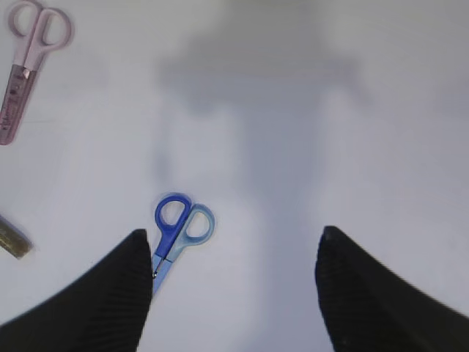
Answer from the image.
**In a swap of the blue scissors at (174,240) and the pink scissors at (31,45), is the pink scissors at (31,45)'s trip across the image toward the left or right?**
Right

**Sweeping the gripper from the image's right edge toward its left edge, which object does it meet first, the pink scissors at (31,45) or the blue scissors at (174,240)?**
The blue scissors

